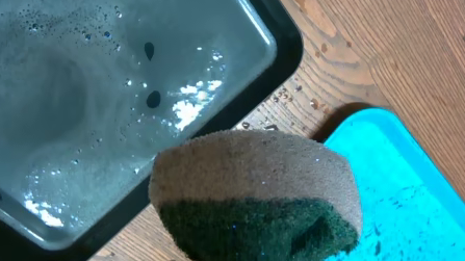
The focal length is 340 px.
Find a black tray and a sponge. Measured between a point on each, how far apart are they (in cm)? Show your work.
Black tray: at (278, 47), depth ~ 27.8 cm
Sponge: at (255, 198), depth ~ 6.6 cm
Difference in the image plane ~ 9.8 cm
Depth difference = 27.8 - 6.6 = 21.2 cm
Total distance = sqrt(difference in the image plane**2 + depth difference**2) = sqrt(9.8**2 + 21.2**2) = 23.4 cm
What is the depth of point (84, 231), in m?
0.274
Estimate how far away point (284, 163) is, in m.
0.071
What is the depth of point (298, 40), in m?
0.252
